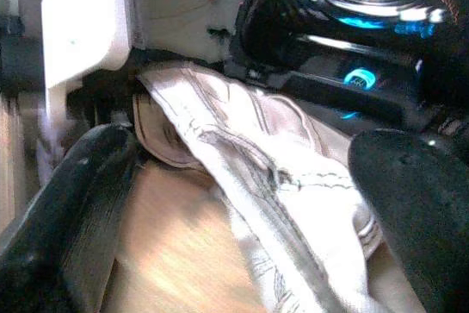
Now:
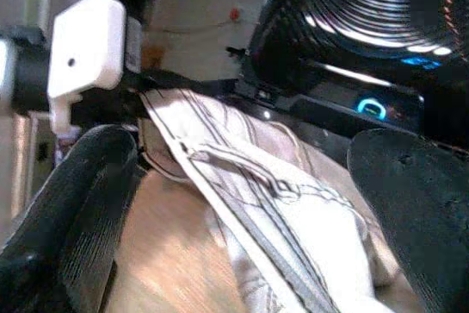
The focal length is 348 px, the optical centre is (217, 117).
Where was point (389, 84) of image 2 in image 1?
[383, 53]
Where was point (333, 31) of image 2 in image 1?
[324, 2]
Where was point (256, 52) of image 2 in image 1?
[243, 30]
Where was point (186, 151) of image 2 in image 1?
moved
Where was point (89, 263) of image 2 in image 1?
on the gripper
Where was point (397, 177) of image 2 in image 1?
on the gripper
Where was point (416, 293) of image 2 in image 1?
on the gripper
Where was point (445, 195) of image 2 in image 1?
on the gripper
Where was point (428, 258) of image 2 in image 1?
on the gripper
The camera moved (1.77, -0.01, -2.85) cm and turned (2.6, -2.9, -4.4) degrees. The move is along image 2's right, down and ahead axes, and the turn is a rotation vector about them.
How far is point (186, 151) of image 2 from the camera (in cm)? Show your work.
Match in image 1: it moved, so can't triangulate
Estimated depth: about 18.1 cm
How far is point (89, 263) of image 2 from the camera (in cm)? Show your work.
Match in image 1: it moves with the camera, so can't triangulate
Estimated depth: about 6.8 cm
